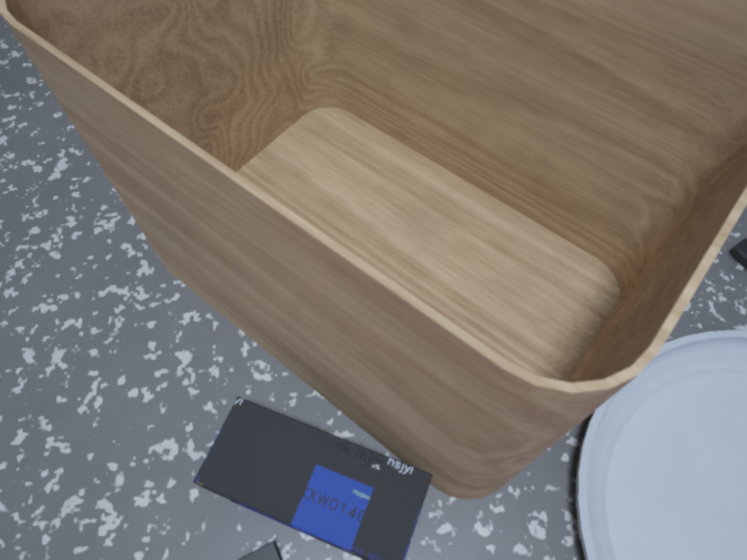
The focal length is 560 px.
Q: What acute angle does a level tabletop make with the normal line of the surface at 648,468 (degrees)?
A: approx. 90°
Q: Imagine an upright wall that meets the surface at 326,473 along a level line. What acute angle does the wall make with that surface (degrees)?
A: approx. 90°
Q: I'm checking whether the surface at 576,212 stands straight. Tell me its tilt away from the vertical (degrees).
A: approx. 0°
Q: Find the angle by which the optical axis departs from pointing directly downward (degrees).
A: approx. 29°
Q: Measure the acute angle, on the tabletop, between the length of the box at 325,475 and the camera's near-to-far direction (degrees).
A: approx. 68°
